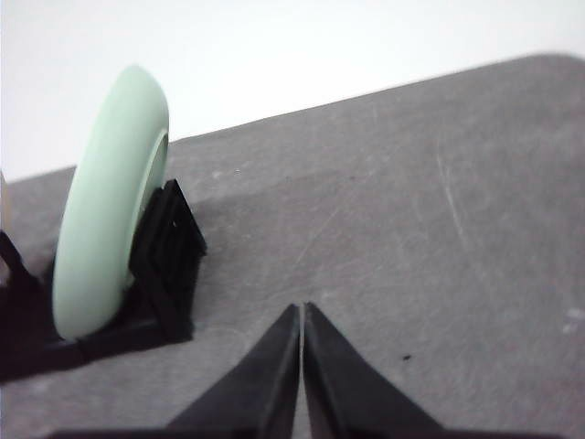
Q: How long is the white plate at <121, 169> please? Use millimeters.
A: Somewhere around 176 mm.
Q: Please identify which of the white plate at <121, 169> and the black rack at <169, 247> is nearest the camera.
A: The white plate is nearer the lens.
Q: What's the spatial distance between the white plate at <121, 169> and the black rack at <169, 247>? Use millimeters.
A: My estimate is 97 mm.
